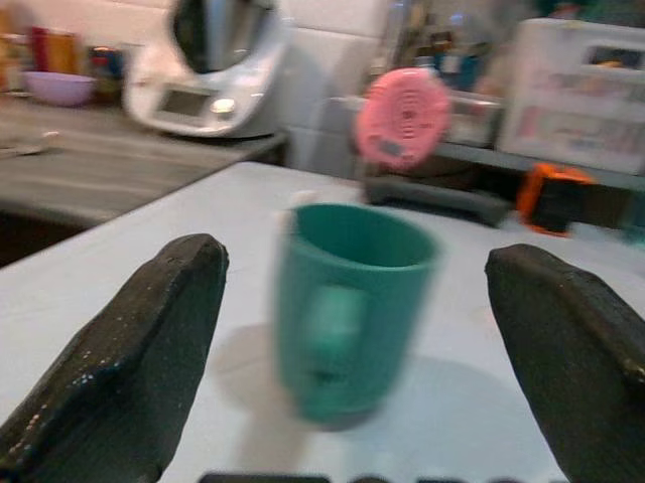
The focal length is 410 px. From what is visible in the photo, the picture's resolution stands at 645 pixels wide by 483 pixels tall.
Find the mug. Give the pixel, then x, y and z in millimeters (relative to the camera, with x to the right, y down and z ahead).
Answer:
(349, 307), at (10, 28, 162)

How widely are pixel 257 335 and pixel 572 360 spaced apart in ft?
0.721

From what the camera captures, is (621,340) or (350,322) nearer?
(621,340)

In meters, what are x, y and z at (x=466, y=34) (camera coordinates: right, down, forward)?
(0.294, -0.413, 0.840)

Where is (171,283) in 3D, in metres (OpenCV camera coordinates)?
(-0.026, 0.008, 0.071)

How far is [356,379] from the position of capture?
0.187 meters

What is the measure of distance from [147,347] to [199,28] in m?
0.844

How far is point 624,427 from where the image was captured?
0.198 ft

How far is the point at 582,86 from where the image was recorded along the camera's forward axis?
22.84 inches

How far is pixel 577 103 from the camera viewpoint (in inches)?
23.22

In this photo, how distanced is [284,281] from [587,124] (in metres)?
0.604

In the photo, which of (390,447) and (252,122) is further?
(252,122)

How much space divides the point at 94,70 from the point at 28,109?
7.78 inches

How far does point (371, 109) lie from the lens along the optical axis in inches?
23.45

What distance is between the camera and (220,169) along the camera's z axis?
0.653 metres

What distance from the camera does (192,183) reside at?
564mm

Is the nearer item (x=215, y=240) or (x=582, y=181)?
(x=215, y=240)

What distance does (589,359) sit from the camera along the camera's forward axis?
6.6 cm
